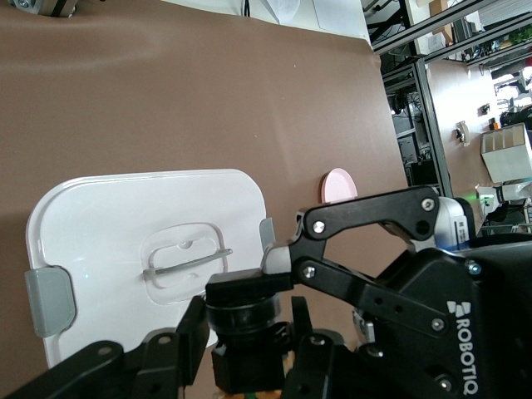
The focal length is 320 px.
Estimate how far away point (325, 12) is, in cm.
108.2
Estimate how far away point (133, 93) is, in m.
0.556
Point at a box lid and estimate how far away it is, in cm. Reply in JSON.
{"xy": [108, 216], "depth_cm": 35.9}
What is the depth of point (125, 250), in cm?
36.7
